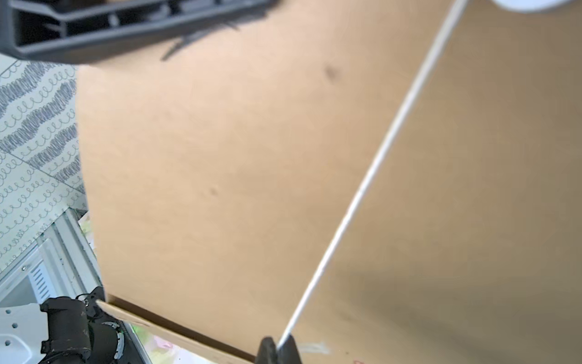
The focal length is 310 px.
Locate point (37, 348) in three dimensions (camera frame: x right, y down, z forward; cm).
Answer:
(-29.1, 17.8, 33.7)

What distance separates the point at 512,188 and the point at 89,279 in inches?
26.07

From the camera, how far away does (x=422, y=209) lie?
96 millimetres

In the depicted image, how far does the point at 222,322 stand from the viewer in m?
0.167

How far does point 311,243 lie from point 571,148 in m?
0.076

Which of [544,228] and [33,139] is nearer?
[544,228]

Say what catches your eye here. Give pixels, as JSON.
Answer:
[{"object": "thin white string", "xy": [379, 156]}]

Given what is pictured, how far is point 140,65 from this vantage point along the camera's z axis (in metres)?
0.093

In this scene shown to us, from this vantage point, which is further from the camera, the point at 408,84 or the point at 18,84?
the point at 18,84

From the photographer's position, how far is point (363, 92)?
0.270 feet

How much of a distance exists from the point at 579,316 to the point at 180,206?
0.471 ft

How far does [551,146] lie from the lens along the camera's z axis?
0.252ft

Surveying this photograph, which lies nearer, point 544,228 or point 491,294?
point 544,228

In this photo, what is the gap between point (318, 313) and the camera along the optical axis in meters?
0.144

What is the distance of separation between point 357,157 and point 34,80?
1.995 ft

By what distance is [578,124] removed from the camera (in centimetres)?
7.3

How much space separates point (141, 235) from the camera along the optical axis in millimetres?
136

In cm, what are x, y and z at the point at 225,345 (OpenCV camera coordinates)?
(-4.0, 9.2, 18.4)
